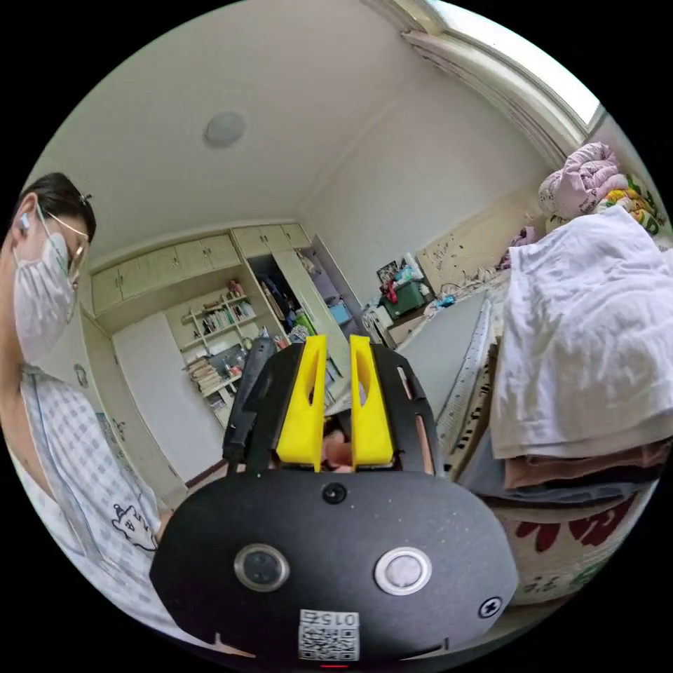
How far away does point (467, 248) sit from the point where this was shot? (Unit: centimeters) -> Approx. 188 centimeters.
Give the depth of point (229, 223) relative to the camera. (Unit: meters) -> Approx. 2.66 meters.
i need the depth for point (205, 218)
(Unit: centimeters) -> Approx. 222 centimeters.
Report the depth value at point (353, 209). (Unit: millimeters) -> Approx. 2714 millimeters.
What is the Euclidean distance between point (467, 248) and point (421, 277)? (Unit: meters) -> Approx. 0.72 meters.
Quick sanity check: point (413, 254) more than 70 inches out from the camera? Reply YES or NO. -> YES.
